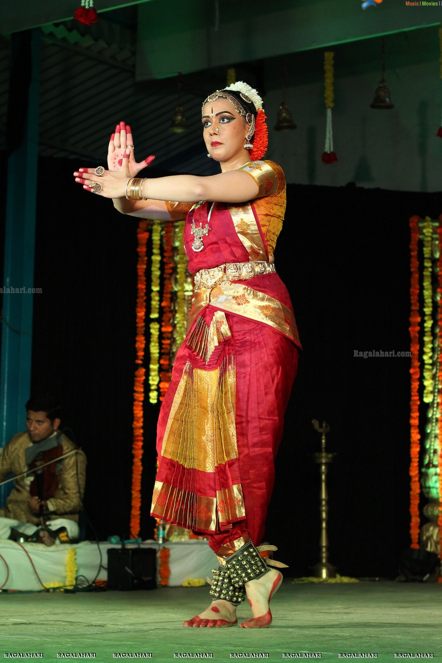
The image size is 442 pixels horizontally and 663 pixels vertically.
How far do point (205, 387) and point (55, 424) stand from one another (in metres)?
5.28

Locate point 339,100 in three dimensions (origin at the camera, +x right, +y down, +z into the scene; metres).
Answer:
(0.93, -1.82, 13.60)

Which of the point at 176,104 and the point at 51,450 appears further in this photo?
the point at 176,104

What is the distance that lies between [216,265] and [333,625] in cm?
111

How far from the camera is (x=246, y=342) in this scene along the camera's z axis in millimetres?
4863

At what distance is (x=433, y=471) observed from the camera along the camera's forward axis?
37.7 feet

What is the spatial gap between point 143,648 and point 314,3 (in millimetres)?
7971

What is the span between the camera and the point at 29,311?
1118 cm

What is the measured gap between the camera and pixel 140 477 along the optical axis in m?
11.3

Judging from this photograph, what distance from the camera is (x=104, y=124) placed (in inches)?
549

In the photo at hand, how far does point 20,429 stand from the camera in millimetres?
11034

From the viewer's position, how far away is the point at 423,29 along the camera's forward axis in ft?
41.6

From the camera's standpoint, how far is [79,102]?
13581mm

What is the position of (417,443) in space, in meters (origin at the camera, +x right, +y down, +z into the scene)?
(1.33, 0.76, 11.72)

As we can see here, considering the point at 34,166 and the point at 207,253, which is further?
the point at 34,166

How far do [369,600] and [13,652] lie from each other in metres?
4.22

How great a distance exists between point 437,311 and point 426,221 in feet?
2.67

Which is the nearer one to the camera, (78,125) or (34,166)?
(34,166)

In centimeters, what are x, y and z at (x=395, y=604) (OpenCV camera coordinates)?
(67, 105, 665)

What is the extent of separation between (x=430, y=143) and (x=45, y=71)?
2945 millimetres

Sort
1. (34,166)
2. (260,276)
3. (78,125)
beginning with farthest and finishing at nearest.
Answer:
(78,125)
(34,166)
(260,276)

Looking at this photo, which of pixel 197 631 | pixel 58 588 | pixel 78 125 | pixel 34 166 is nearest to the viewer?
pixel 197 631

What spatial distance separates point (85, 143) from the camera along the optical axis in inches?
545
